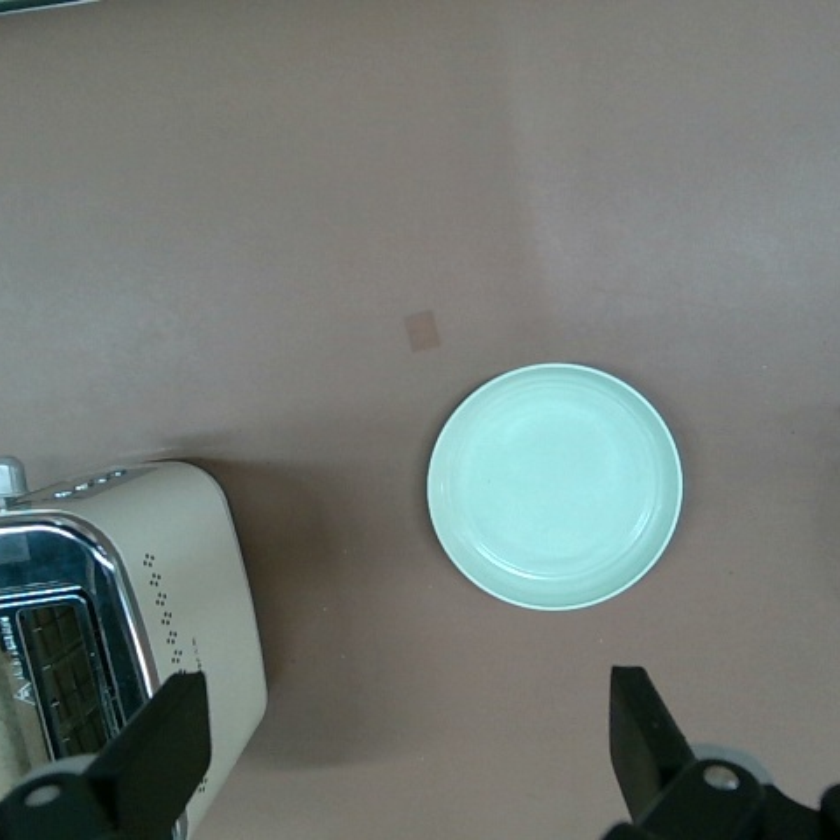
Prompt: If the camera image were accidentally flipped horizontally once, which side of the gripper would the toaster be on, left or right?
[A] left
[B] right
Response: B

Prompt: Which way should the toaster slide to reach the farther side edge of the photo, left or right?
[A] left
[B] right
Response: B

